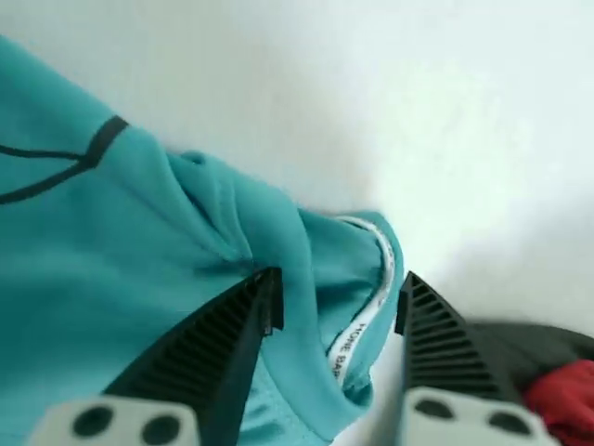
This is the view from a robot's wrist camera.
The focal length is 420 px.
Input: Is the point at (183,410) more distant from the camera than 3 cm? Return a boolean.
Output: true
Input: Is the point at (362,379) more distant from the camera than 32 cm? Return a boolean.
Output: false
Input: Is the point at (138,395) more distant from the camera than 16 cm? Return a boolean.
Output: false
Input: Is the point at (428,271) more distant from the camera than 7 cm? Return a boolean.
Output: true
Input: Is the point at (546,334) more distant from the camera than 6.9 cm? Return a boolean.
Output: true
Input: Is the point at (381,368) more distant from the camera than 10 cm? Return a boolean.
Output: true
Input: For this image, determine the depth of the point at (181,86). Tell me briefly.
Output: Close to 12.5 cm.
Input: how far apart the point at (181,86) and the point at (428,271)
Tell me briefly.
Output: Estimated: 10.1 cm.
